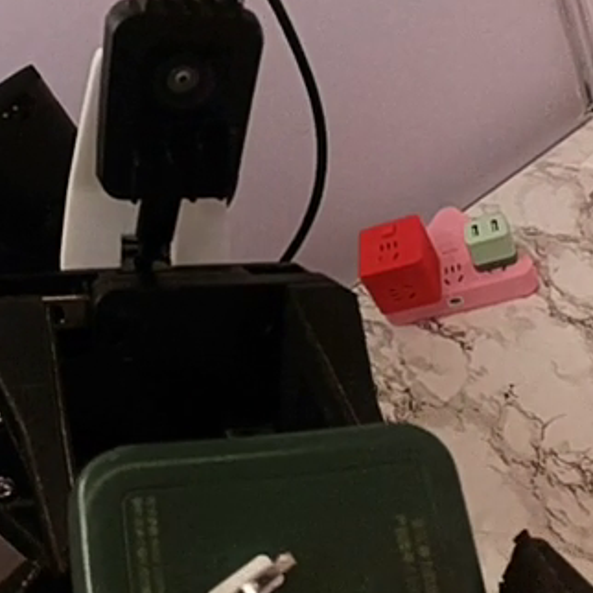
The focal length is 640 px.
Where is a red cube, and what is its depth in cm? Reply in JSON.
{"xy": [396, 258], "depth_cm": 54.0}
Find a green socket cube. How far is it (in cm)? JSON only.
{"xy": [487, 236], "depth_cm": 52.3}
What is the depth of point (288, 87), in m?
0.675
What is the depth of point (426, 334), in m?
0.579
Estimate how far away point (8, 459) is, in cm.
14.6
